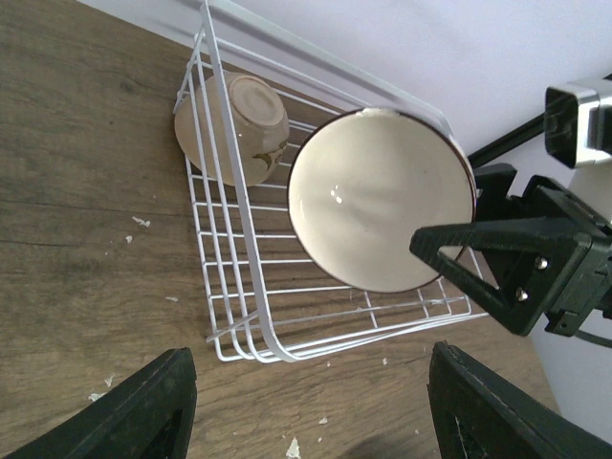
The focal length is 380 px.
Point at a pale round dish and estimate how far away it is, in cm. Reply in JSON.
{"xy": [377, 176], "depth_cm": 22.8}
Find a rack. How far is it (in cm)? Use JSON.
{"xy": [277, 308], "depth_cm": 37.1}
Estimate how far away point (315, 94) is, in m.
0.565
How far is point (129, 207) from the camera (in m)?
0.315
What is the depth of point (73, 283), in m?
0.265
